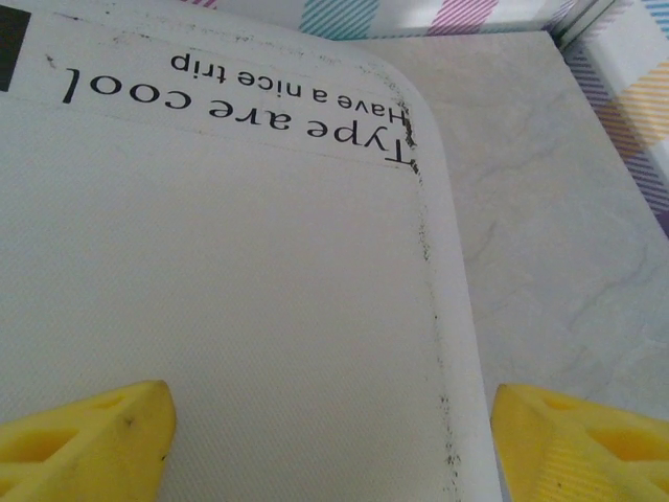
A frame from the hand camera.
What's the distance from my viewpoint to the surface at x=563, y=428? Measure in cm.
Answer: ~6.8 cm
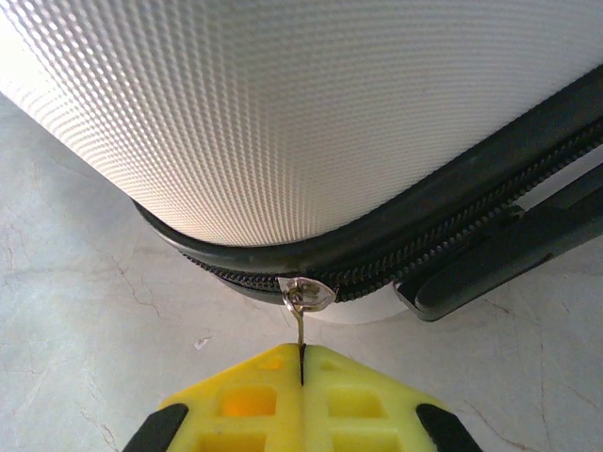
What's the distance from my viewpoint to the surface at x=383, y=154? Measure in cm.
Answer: ~6.5 cm
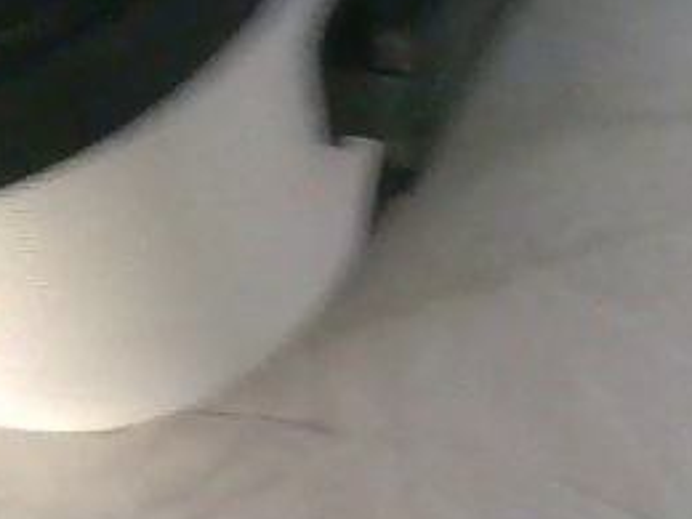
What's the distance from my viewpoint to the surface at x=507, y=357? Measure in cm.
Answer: ~18.0 cm
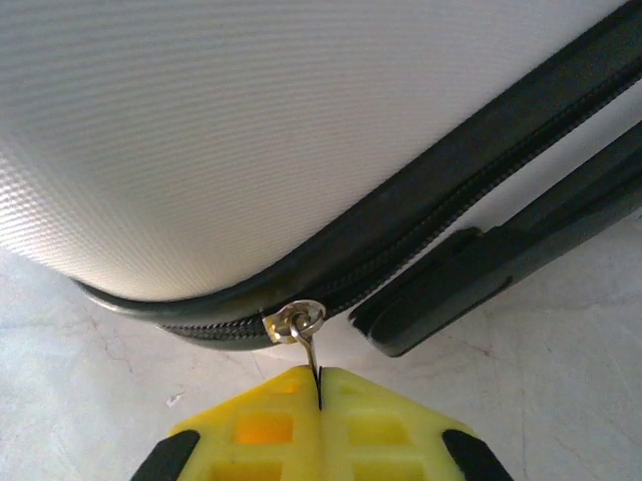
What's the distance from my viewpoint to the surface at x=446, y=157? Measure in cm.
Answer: ~7.2 cm
